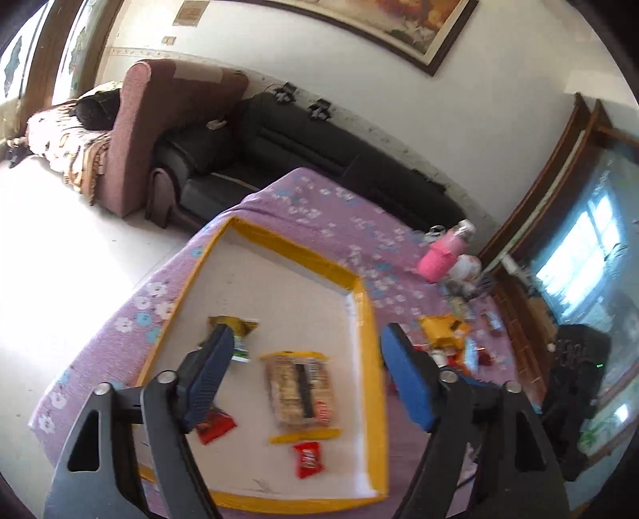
1. Find the cracker pack. Give the pixel, then the depth in cm. It may not be in the frame, in which case answer 'unknown'.
<300, 393>, 22.1cm
2. At which pixel can you see the crumpled green packet, and how far away, in cm? It may not be in the frame, in which case answer 'unknown'.
<242, 333>, 22.8cm
3. How far back from the lens is the point at <360, 58> (cm)?
Maybe 126.2cm.
